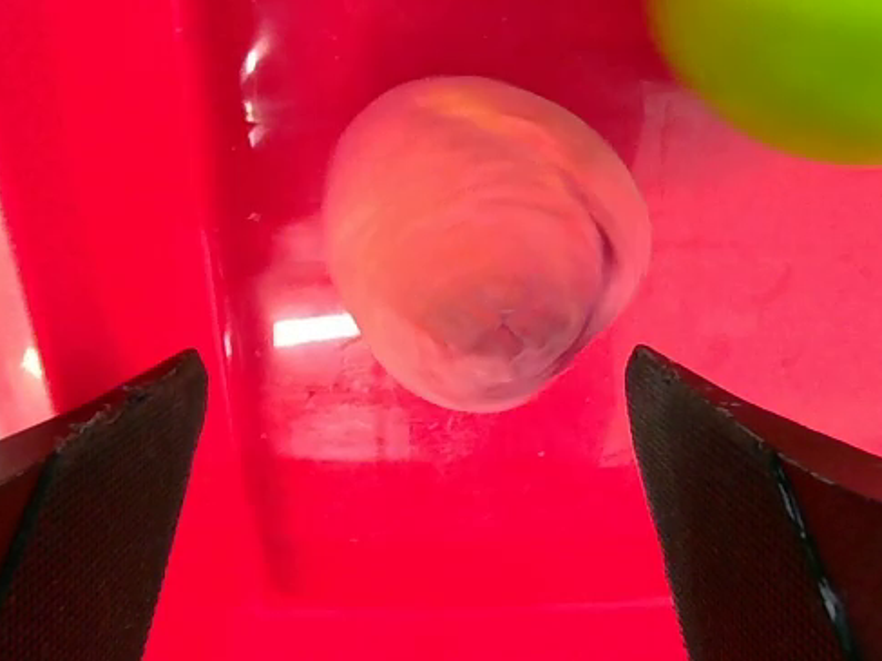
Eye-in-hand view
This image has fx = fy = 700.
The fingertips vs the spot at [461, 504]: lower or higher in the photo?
higher
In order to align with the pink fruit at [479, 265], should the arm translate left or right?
right
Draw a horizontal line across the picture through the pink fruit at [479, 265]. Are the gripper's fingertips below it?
yes
